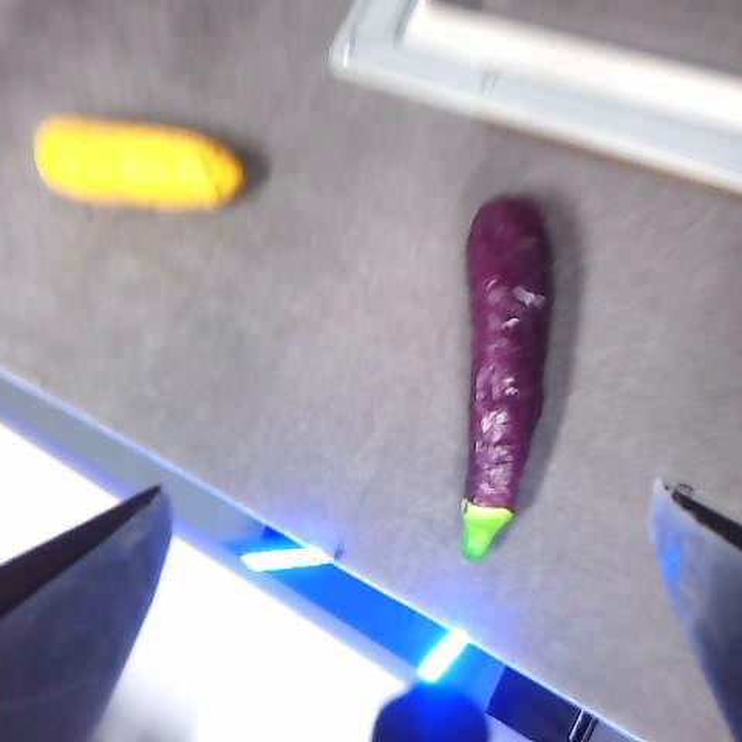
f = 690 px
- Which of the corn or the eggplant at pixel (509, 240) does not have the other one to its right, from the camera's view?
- the eggplant
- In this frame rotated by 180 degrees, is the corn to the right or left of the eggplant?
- right
